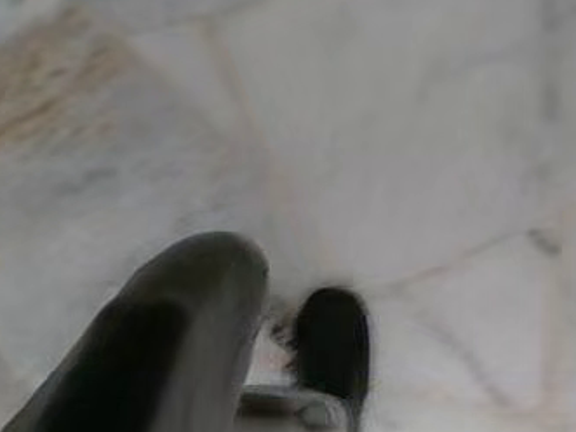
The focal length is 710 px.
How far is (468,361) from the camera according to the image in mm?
632

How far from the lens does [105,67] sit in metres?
0.729

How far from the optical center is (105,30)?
2.405 ft

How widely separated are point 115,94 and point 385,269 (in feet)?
1.053

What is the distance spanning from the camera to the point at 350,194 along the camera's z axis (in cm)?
66.3

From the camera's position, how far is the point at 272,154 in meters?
0.682

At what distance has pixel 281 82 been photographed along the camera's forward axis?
26.97 inches

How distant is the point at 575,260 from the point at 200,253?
591 mm

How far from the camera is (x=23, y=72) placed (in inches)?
29.64

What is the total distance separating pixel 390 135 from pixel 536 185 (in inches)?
5.63

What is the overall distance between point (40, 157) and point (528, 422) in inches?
21.32

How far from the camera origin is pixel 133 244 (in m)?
0.707

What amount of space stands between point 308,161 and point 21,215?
0.985 feet

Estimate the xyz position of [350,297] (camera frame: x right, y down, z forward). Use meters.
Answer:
(0.060, 0.076, 0.657)

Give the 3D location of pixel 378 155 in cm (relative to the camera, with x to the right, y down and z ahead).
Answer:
(8.6, -5.6, 66.0)

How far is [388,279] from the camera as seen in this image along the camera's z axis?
651mm

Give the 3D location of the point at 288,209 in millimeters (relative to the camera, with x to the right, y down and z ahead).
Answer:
(1, -5, 675)

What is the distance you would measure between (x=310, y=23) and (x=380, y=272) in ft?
0.818
